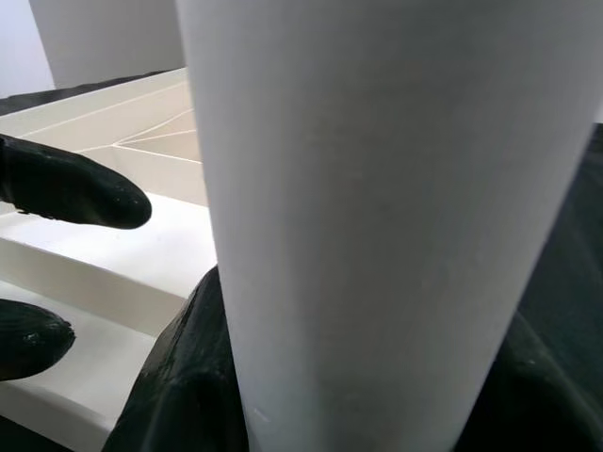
(1) what is distance of the point at <152, 393> to the camera
Don't use digits.
Solution: Six centimetres
(2) Report the depth value at the point at <547, 132>. Don't use digits.
Solution: Five centimetres
(3) Camera distance of the point at <463, 118>? Don't use digits.
Solution: Four centimetres
(4) In this picture, how far from the camera is the point at <345, 52>? Don't use digits.
Solution: Four centimetres
(5) If I'm looking through this camera, how far away is the point at <171, 344>? Don't use digits.
Solution: Six centimetres
